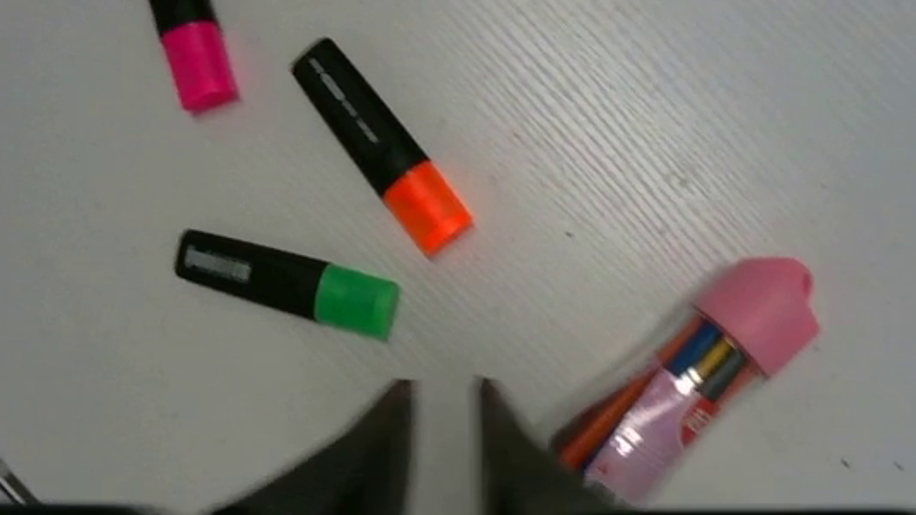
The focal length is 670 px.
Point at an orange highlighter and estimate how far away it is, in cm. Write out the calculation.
Location: (379, 144)
Edge pixels: (307, 50), (452, 240)
Size in pixels = √((452 - 307)² + (240 - 50)²) = 239 px
Real size ≈ 10.6 cm
Distance = focal length · real size / size in pixels = 670 · 10.6 / 239 = 29.7 cm
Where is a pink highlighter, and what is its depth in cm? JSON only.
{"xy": [189, 29], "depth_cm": 29.4}
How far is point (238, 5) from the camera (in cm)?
30.6
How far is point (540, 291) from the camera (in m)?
0.298
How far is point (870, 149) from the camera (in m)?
0.276
